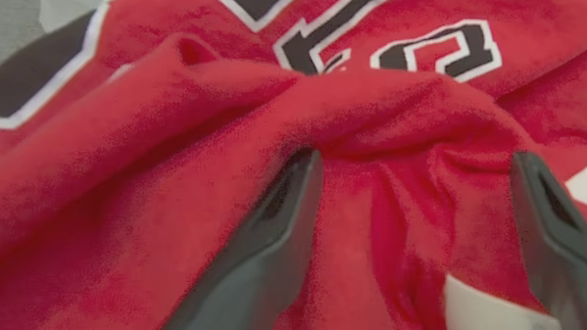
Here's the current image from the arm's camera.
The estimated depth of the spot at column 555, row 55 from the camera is 0.119 metres.
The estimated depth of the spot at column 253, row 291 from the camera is 0.077 metres.
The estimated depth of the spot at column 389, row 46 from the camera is 0.129 metres.
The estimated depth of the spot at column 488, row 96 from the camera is 0.112 metres.
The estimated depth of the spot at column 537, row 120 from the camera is 0.129 metres.
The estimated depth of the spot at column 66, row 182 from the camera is 0.101 metres.
